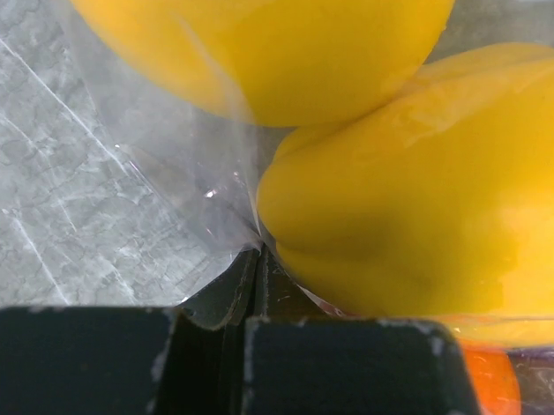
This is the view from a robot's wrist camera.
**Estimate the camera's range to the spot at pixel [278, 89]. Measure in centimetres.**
Roughly 9.7 centimetres.

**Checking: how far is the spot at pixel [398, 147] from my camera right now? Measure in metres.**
About 0.089 metres from the camera.

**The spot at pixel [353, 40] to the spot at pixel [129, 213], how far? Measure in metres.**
Just about 0.113 metres.

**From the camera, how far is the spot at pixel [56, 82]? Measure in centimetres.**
About 12.0 centimetres from the camera.

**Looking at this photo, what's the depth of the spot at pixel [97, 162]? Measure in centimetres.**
13.6 centimetres or so.

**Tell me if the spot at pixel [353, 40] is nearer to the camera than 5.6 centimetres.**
No

